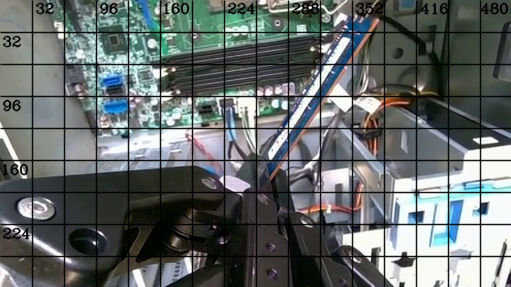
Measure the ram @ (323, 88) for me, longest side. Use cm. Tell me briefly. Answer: The estimated length of the ram @ (323, 88) is 6.8 centimetres.
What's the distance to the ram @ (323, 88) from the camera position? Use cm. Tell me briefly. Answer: The range from the camera to the ram @ (323, 88) is 14.4 centimetres.
